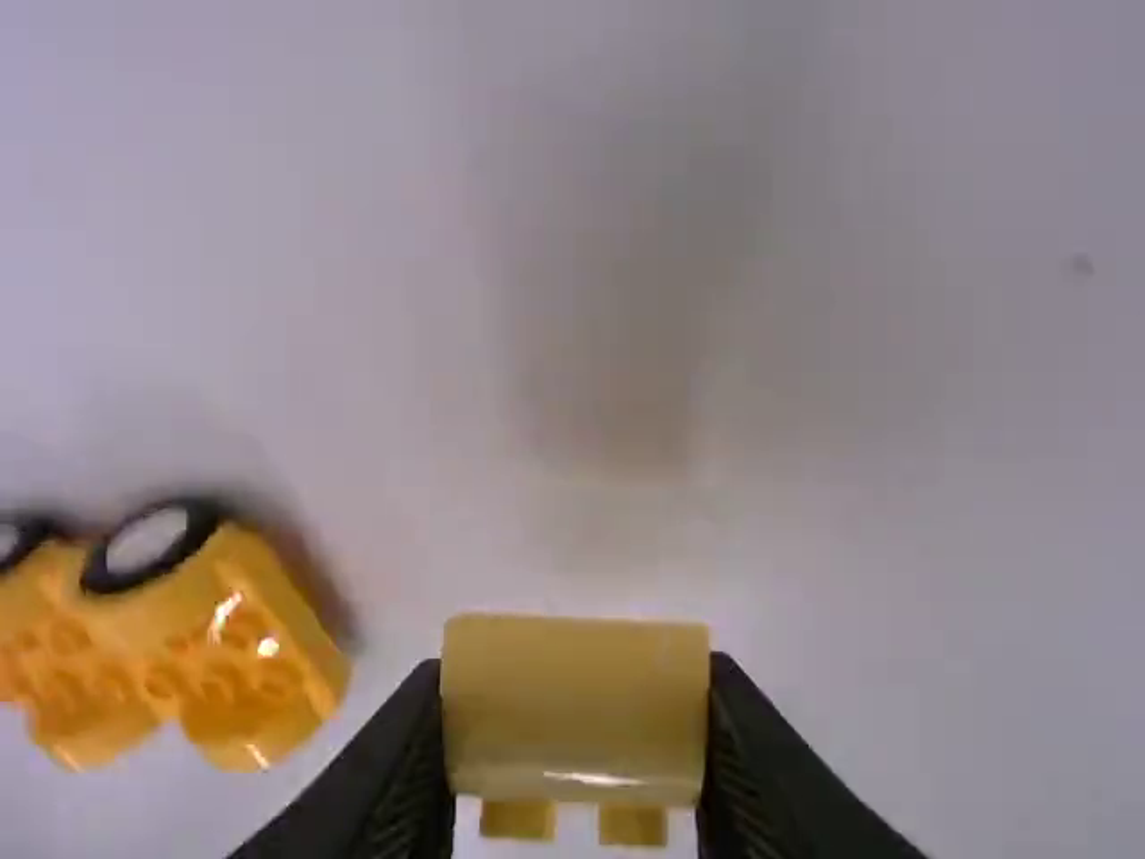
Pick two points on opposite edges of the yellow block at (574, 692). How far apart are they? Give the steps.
True size: about 2.1 cm
Opposite edges: (569, 803), (578, 620)
Size in the image = sqrt((578 - 569)^2 + (803 - 620)^2) = 183 px
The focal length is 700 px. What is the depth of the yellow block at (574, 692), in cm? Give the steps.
Depth = focal length * true size / size in the image = 700 * 2.1 / 183 = 8.0 cm
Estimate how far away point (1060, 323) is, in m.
0.104
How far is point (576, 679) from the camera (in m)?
0.079
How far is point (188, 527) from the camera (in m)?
0.147
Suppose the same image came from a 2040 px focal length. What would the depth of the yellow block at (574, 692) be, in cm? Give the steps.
Depth = focal length * true size / size in the image = 2040 * 2.1 / 183 = 23.4 cm
